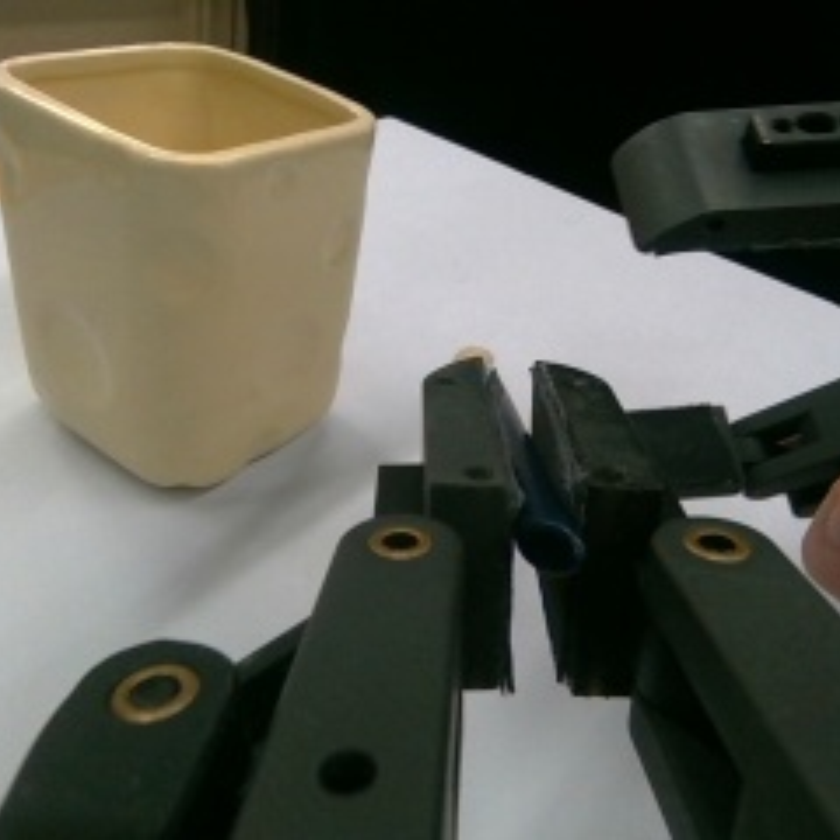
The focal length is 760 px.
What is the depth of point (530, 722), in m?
0.203
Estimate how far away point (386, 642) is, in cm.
6.2
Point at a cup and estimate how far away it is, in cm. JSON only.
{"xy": [183, 162], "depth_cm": 17.2}
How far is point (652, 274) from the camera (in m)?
0.437
